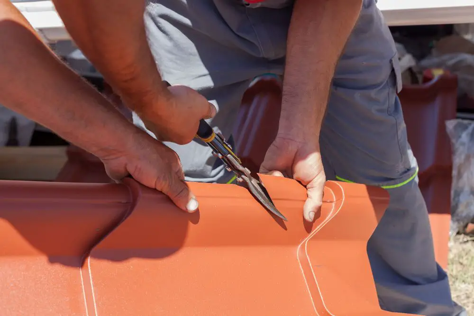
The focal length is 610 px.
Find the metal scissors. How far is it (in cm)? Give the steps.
Location: (235, 165)
Opposite edges: (163, 80), (283, 220)
Size in the image = sqrt((283 - 163)^2 + (220 - 80)^2) = 184 px
Physical size ≈ 26.0 cm
Depth = focal length * physical size / size in the image = 610 * 26.0 / 184 = 86.2 cm
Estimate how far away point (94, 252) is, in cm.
70.7
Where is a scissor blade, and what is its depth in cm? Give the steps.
Location: (262, 195)
Opposite edges: (244, 175), (286, 221)
Size in the image = sqrt((286 - 244)^2 + (221 - 175)^2) = 62 px
Physical size ≈ 8.5 cm
Depth = focal length * physical size / size in the image = 610 * 8.5 / 62 = 83.6 cm
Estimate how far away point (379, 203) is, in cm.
95.0
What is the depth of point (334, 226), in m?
0.897
